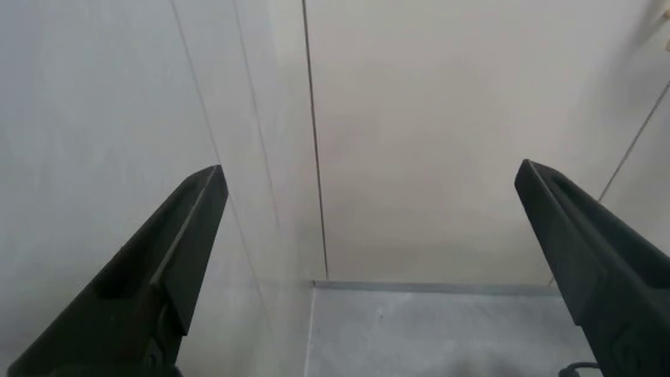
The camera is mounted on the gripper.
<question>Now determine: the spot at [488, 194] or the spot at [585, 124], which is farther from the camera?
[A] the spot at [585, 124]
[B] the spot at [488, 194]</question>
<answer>[B] the spot at [488, 194]</answer>
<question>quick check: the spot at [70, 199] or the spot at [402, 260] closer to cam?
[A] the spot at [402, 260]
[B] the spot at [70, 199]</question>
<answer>[B] the spot at [70, 199]</answer>
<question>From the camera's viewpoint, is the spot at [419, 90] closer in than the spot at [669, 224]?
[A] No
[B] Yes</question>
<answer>[B] Yes</answer>
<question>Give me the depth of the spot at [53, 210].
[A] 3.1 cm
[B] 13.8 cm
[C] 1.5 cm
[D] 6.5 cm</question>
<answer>[B] 13.8 cm</answer>
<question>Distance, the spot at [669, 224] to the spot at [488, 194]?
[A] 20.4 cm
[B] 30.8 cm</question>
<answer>[B] 30.8 cm</answer>
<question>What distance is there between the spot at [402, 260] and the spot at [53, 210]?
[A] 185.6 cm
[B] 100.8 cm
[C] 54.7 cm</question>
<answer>[C] 54.7 cm</answer>
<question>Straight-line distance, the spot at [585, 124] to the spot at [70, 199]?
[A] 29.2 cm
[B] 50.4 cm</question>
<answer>[B] 50.4 cm</answer>
